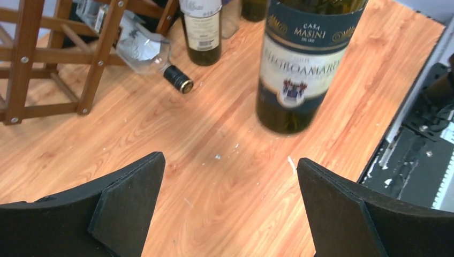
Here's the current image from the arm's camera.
Only counting the approach direction, the rack at x=21, y=53 is forward of the fingertip plane by 7.0 inches.
Compared with the jaws, the rack at x=21, y=53 is off to the left.
